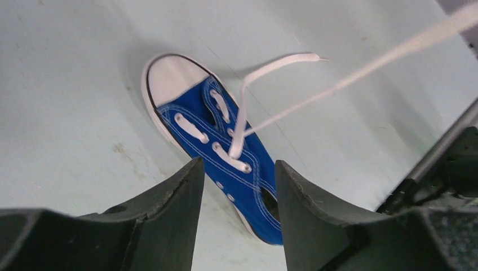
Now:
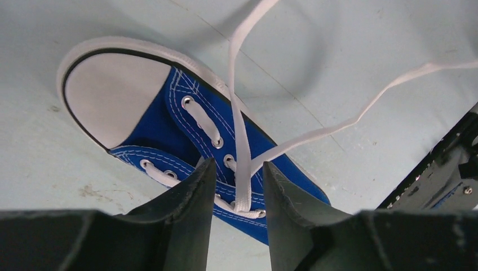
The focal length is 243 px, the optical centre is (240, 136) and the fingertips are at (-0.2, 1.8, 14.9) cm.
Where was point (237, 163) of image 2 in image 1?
[235, 134]
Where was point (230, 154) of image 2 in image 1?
[231, 129]
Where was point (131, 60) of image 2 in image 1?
[192, 64]
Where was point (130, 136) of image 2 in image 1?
[176, 99]
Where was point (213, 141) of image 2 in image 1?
[224, 118]
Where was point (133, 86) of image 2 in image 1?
[189, 74]
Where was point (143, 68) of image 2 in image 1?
[196, 69]
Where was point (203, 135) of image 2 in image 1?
[219, 111]
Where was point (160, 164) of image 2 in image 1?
[189, 118]
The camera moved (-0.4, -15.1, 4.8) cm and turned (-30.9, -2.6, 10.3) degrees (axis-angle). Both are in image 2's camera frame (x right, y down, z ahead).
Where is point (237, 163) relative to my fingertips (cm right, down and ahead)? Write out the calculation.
In image 1: (235, 134)
Lens distortion: small
Without the rotation = (235, 134) rotated by (30.9, 2.6, -10.3) degrees = (233, -11)
Parallax in y = -11 - 163 = -174 px
Pixels from centre = -11 - 136 = -147 px
Depth = (focal length * move down - pixels from centre * move ahead) / parallax = (243 * (-15.1) - (-147) * 4.8) / (-174) = (-3669.3 - (-705.6)) / (-174) = -2963.7 / (-174) = 17.0 cm
Right of the camera = (x - centre x) * depth / focal length = (237 - 240) * 17.0 / 243 = -0.2 cm
Down from the camera = (y - centre y) * depth / focal length = (163 - 136) * 17.0 / 243 = 1.9 cm
From the fingertips = (right, down, depth) - fingertips = (-0.2, 1.9, 17.0) - (-0.2, 1.8, 14.9) = (0.0, 0.1, 2.1) cm
Would closing now pinch that exact spot? maybe
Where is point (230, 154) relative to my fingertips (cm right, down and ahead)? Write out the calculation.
In image 1: (231, 129)
Lens distortion: small
Without the rotation = (231, 129) rotated by (30.9, 2.6, -10.3) degrees = (227, -17)
Parallax in y = -17 - 154 = -171 px
Pixels from centre = -17 - 136 = -153 px
Depth = (focal length * move down - pixels from centre * move ahead) / parallax = (243 * (-15.1) - (-153) * 4.8) / (-171) = (-3669.3 - (-734.4)) / (-171) = -2934.9 / (-171) = 17.2 cm
Right of the camera = (x - centre x) * depth / focal length = (230 - 240) * 17.2 / 243 = -0.7 cm
Down from the camera = (y - centre y) * depth / focal length = (154 - 136) * 17.2 / 243 = 1.3 cm
From the fingertips = (right, down, depth) - fingertips = (-0.7, 1.3, 17.2) - (-0.2, 1.8, 14.9) = (-0.5, -0.5, 2.3) cm
Would closing now pinch that exact spot? no
